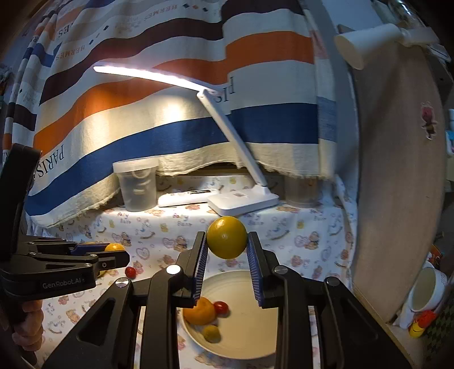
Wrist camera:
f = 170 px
The red tomato located at (221,308) or the cream plate located at (248,331), farther from camera?
Answer: The red tomato
Compared to 1 centimetre, is the small yellow fruit located at (226,235) wider?
Answer: Yep
Depth estimate for the small yellow fruit located at (226,235), please. I need it in centimeters. Roughly is fine.
Answer: 11 centimetres
